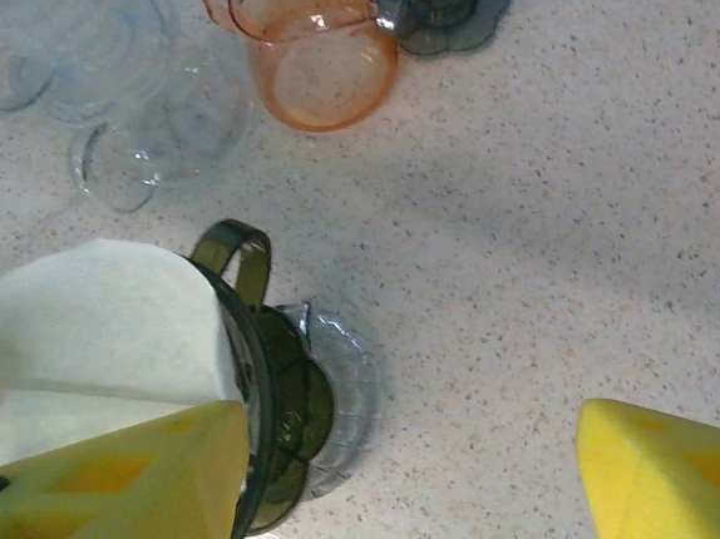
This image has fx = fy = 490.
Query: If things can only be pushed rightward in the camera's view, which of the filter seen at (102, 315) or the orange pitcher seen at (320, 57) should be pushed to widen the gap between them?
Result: the orange pitcher
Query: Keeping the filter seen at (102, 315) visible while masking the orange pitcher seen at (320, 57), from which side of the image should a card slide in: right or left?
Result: right
